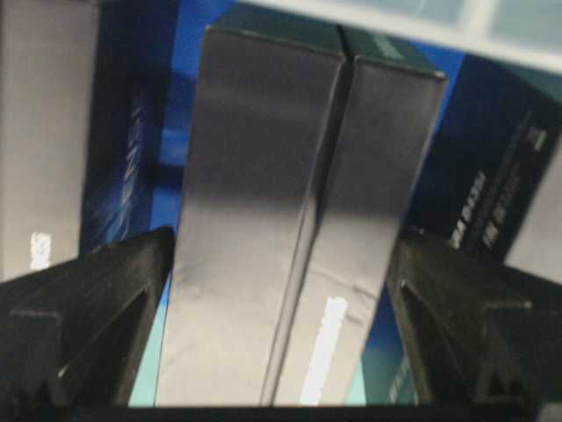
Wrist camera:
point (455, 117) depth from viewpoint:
20.7 centimeters.
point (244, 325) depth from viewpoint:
15.3 centimeters.
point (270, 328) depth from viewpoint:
15.3 centimeters.
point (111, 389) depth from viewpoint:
12.0 centimeters.
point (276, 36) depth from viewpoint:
12.3 centimeters.
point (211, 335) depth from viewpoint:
15.5 centimeters.
